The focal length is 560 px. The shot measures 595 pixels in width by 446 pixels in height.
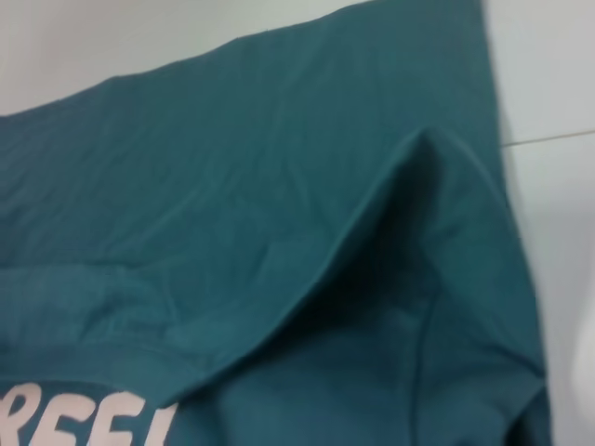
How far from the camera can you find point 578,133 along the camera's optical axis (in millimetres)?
314

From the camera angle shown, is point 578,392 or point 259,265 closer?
point 578,392

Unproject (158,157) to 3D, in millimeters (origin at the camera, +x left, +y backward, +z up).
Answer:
(118, -460, 55)

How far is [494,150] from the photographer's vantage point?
32.7 centimetres

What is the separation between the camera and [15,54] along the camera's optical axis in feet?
2.507

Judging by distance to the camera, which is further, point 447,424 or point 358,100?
point 358,100

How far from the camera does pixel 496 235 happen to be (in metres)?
0.290

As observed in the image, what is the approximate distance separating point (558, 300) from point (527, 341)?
25 millimetres

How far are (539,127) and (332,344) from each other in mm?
173

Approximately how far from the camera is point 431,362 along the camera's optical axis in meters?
0.260

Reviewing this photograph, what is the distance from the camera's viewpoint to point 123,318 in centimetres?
35.6

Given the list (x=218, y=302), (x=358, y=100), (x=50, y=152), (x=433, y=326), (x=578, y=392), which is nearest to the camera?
(x=578, y=392)

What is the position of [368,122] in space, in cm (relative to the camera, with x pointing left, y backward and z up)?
(-4.5, -38.6, 7.1)

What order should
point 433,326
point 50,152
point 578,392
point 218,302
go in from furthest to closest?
point 50,152 > point 218,302 > point 433,326 > point 578,392

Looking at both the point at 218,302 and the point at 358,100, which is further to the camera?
the point at 358,100

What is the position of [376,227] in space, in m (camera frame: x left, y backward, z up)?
(-0.042, -0.319, -0.001)

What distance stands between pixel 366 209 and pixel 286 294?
68 mm

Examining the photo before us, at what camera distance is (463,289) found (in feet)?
0.904

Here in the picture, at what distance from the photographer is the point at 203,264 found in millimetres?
359

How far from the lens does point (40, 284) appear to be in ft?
1.349

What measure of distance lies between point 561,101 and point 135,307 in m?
0.287

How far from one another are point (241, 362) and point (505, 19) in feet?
0.976

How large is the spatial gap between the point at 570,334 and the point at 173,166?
308 millimetres
